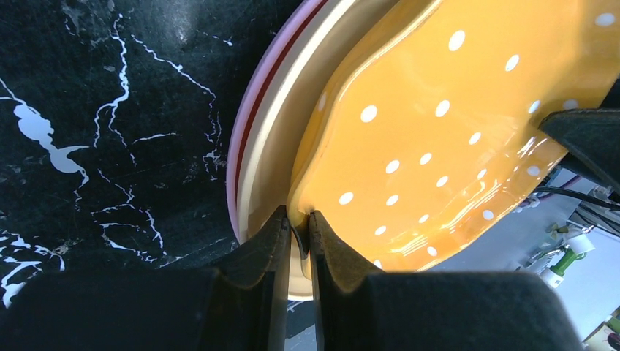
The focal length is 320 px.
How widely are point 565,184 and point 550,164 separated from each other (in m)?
0.343

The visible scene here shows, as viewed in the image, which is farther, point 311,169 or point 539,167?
point 539,167

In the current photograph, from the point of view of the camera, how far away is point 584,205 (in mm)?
606

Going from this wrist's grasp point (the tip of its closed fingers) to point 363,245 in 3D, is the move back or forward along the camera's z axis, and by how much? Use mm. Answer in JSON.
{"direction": "forward", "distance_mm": 43}

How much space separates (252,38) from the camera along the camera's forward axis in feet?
0.415

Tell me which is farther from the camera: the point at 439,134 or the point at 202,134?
the point at 439,134

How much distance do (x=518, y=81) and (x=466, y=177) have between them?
0.061m

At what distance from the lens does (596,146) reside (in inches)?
6.70

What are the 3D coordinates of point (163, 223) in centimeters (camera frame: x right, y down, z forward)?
(-6.8, 2.2, 15.3)

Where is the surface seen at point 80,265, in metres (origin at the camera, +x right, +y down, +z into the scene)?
(-0.102, 0.039, 0.142)

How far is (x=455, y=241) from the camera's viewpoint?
21.8 cm

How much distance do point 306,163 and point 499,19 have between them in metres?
0.102

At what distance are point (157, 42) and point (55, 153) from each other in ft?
0.180

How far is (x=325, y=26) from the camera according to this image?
0.094 metres

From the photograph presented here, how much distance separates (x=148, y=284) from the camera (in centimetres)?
3.3

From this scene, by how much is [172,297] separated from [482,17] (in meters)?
0.148

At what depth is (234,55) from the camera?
0.127 meters

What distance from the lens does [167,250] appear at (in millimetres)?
163

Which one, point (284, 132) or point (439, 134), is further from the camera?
point (439, 134)

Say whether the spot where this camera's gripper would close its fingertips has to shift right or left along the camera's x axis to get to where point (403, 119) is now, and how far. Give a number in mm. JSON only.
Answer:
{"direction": "right", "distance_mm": 47}

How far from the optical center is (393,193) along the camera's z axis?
0.173m

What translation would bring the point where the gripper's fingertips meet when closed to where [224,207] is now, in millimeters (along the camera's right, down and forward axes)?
(-40, -3, 18)

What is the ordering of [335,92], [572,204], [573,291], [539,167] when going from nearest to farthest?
[335,92], [539,167], [572,204], [573,291]

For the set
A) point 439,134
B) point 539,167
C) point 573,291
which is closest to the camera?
point 439,134

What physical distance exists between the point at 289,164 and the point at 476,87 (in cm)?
9.8

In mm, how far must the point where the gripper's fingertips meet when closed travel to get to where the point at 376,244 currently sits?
73

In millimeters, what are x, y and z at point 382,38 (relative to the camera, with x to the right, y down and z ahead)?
(26, -46, 103)
